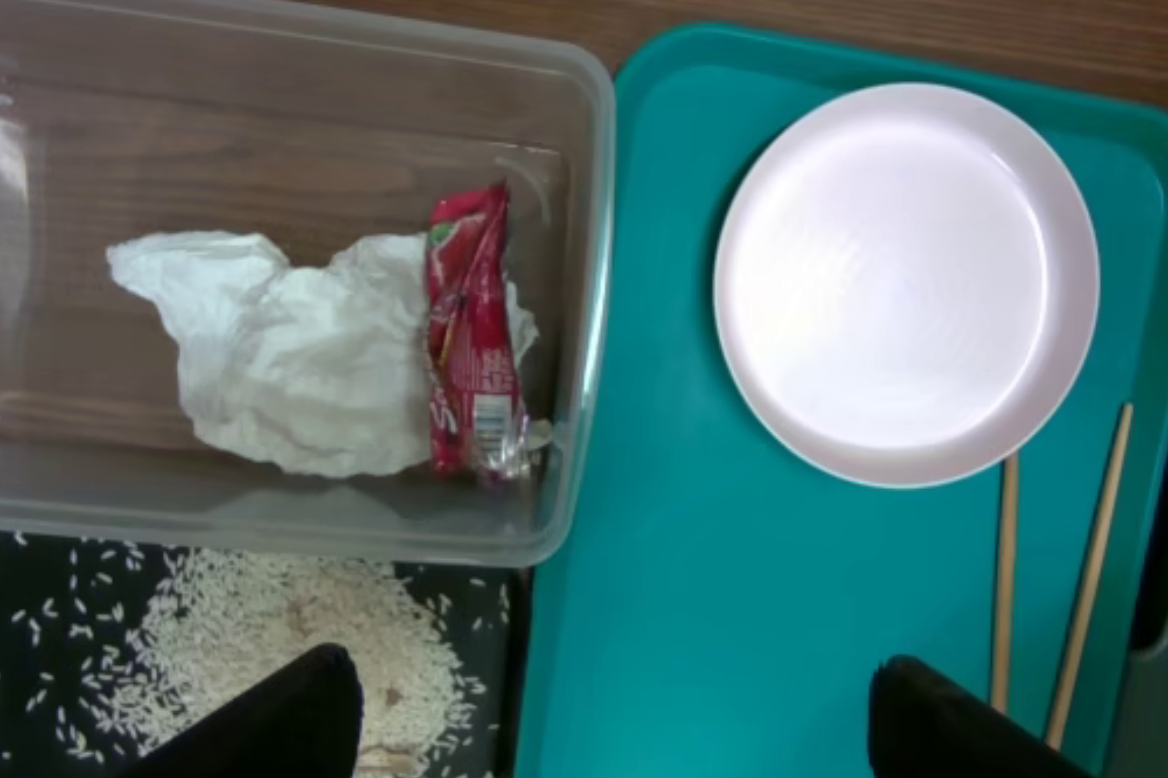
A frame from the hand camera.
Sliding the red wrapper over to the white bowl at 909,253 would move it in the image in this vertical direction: up.
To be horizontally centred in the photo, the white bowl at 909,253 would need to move left.
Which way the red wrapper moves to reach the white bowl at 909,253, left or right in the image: right.
